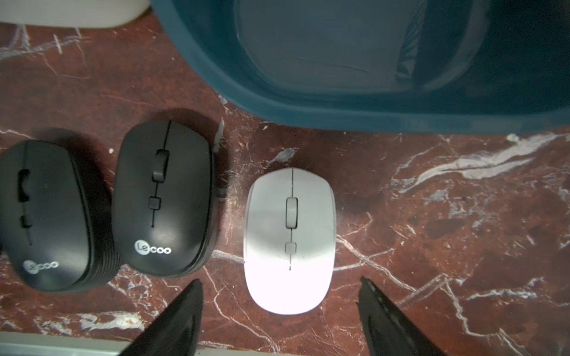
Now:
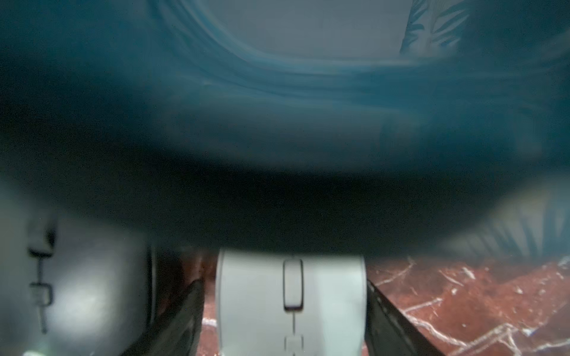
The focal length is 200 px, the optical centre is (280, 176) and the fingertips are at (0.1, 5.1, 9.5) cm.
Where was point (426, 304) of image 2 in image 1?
[383, 252]
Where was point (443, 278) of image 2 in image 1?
[393, 232]
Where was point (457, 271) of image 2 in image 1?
[403, 227]
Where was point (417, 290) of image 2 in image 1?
[376, 241]
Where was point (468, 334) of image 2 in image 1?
[416, 280]
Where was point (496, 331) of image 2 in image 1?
[436, 280]
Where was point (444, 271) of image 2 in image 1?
[394, 226]
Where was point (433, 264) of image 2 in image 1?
[386, 221]
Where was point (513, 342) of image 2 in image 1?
[450, 290]
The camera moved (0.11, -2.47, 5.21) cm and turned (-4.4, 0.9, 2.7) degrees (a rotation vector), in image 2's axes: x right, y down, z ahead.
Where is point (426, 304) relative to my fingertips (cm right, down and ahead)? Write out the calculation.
Same point in image 1: (383, 252)
Lens distortion: small
With the camera's turn undone = (383, 252) rotated by (4.4, -0.9, -2.7) degrees = (380, 230)
Disparity in y = 230 - 304 = -74 px
Pixels from centre = 230 - 176 = 54 px
Depth = (focal length * move down - pixels from centre * move ahead) / disparity = (200 * (-2.47) - 54 * 5.21) / (-74) = (-494 - 281.34) / (-74) = -775.34 / (-74) = 10.5 cm
Right of the camera ≈ 7.7 cm
Down from the camera ≈ 6.3 cm
Offset = (right, down, depth) - fingertips = (7.7, 6.3, 10.5) - (0.1, 5.1, 9.5) = (7.6, 1.2, 1.0) cm
Between the fingers? no
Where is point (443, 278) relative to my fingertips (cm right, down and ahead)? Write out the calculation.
Same point in image 1: (393, 232)
Lens distortion: small
With the camera's turn undone = (393, 232) rotated by (4.4, -0.9, -2.7) degrees = (389, 210)
Disparity in y = 210 - 278 = -68 px
Pixels from centre = 210 - 176 = 34 px
Depth = (focal length * move down - pixels from centre * move ahead) / disparity = (200 * (-2.47) - 34 * 5.21) / (-68) = (-494 - 177.14) / (-68) = -671.14 / (-68) = 9.9 cm
Right of the camera ≈ 8.0 cm
Down from the camera ≈ 4.7 cm
Offset = (right, down, depth) - fingertips = (8.0, 4.7, 9.9) - (0.1, 5.1, 9.5) = (7.9, -0.4, 0.4) cm
Between the fingers? no
